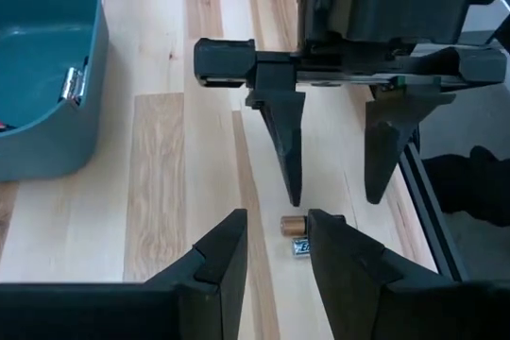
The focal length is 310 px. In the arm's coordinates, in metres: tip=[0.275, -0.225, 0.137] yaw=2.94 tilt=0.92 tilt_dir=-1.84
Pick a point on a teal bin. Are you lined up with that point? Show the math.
Teal bin: at (19, 42)
Going straight down, the gripper lands at: (246, 297)
Offset right in the image ≈ -0.235 m
Offset up in the image ≈ 0.236 m
Image right, in the arm's axes = (cos(yaw), sin(yaw)) = (cos(2.94), sin(2.94)) = (-0.980, 0.200)
Image up, in the arm's axes = (-sin(yaw), cos(yaw)) = (-0.200, -0.980)
Move = offset right × image right + offset up × image up = -0.235 × (-0.980, 0.200) + 0.236 × (-0.200, -0.980) = (0.183, -0.278) m
Target = tip + move = (0.275, -0.225) + (0.183, -0.278) = (0.458, -0.503) m
Distance to move = √(0.183² + (-0.278)²) = 0.333 m
Lined up (within 0.02 m)? 0.333 ≥ 0.02, so no
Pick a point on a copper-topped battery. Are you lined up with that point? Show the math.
Copper-topped battery: at (294, 229)
Going straight down, the gripper lands at: (246, 297)
Offset right in the image ≈ 0.036 m
Offset up in the image ≈ 0.046 m
Image right, in the arm's axes = (cos(yaw), sin(yaw)) = (cos(2.94), sin(2.94)) = (-0.980, 0.200)
Image up, in the arm's axes = (-sin(yaw), cos(yaw)) = (-0.200, -0.980)
Move = offset right × image right + offset up × image up = 0.036 × (-0.980, 0.200) + 0.046 × (-0.200, -0.980) = (-0.044, -0.038) m
Target = tip + move = (0.275, -0.225) + (-0.044, -0.038) = (0.231, -0.263) m
Distance to move = √((-0.044)² + (-0.038)²) = 0.058 m
Lined up (within 0.02 m)? 0.058 ≥ 0.02, so no
